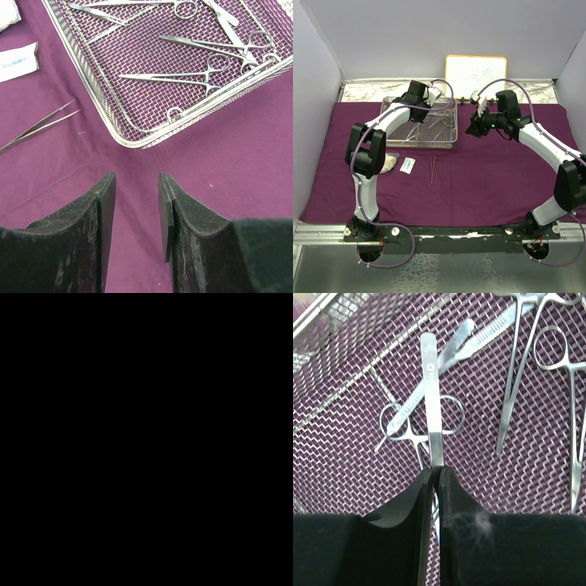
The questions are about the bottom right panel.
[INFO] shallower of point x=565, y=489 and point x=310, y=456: point x=565, y=489
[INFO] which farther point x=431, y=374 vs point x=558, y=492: point x=558, y=492
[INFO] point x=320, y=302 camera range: 135 mm
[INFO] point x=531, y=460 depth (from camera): 186 mm
